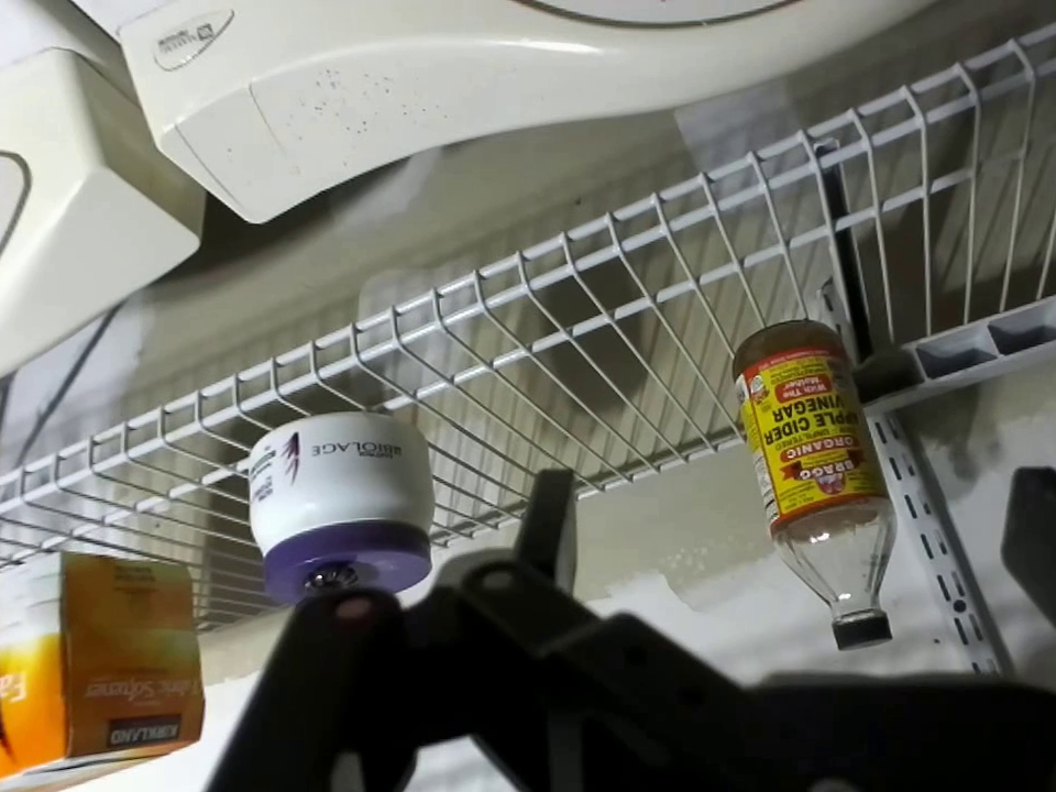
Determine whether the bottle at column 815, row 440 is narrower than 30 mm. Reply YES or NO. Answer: NO.
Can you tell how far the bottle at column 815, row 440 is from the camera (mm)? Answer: 449 mm.
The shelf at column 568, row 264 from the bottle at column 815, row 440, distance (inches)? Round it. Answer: 7 in.
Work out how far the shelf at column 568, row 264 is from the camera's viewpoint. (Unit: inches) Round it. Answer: 16 in.
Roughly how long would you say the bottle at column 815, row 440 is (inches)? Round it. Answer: 7 in.
